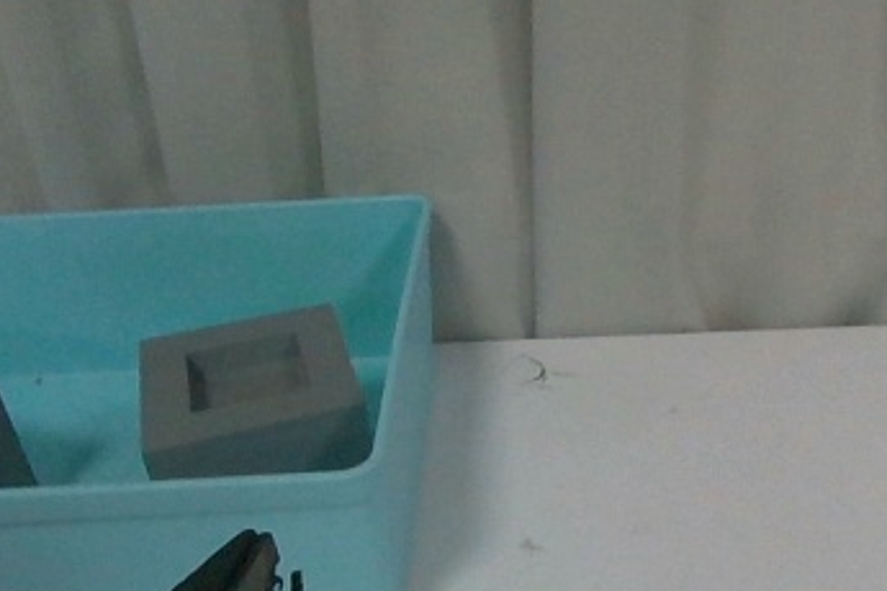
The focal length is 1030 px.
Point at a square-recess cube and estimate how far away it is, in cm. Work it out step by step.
Position in the image: (253, 394)
Edges: (142, 416), (358, 383)
Apparent size = √((358 − 142)² + (416 − 383)²) = 219 px
True size ≈ 8.8 cm
Distance = focal length × true size / apparent size = 1030 × 8.8 / 219 = 41.4 cm
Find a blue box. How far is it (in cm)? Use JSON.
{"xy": [19, 579], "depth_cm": 37.6}
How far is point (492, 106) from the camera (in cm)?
53.8
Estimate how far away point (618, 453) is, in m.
0.52
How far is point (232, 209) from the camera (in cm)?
54.9
